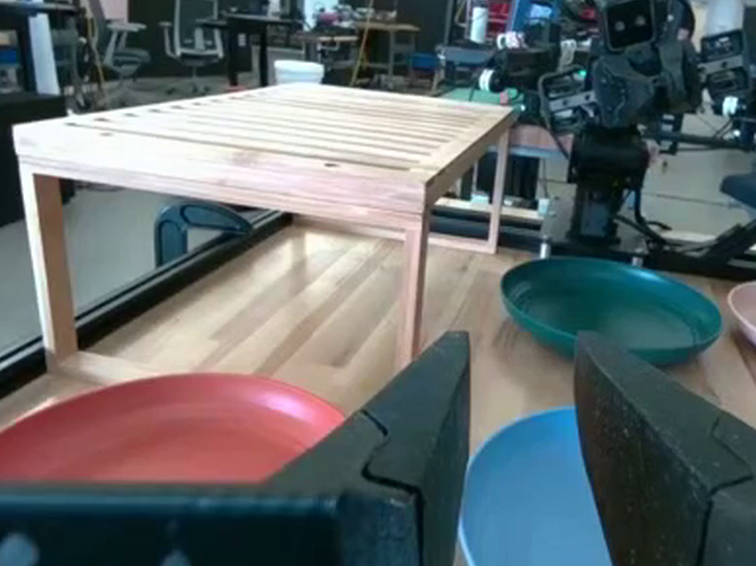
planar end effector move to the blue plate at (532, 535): 1.9 cm to the right / 19.0 cm down
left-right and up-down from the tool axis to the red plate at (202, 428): 17.1 cm to the left / 17.0 cm down
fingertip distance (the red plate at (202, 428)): 32.5 cm
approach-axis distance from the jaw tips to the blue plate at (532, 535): 15.6 cm
